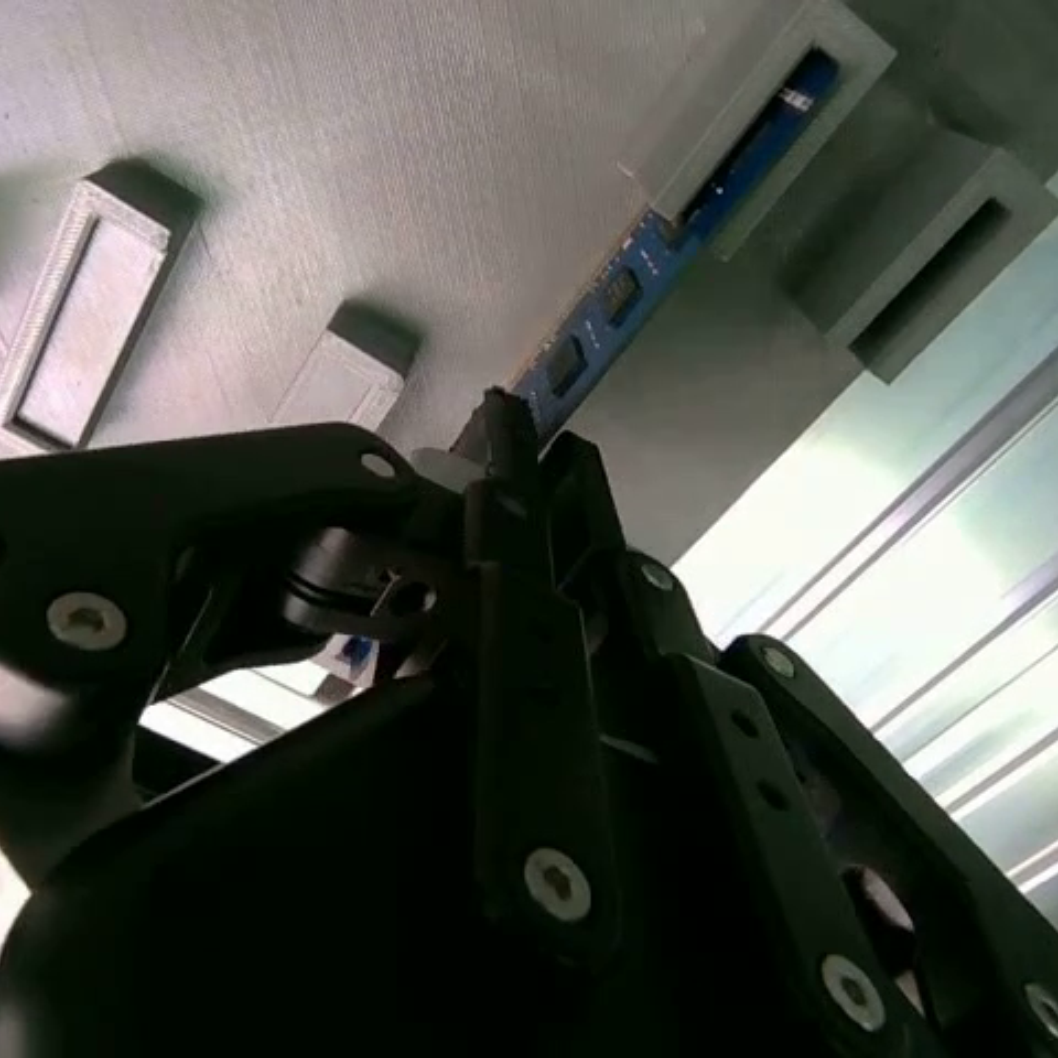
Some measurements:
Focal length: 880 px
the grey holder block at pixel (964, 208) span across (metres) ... 0.023
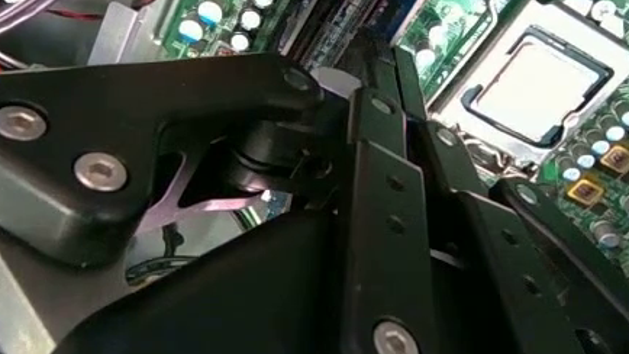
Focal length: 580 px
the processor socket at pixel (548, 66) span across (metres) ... 0.055
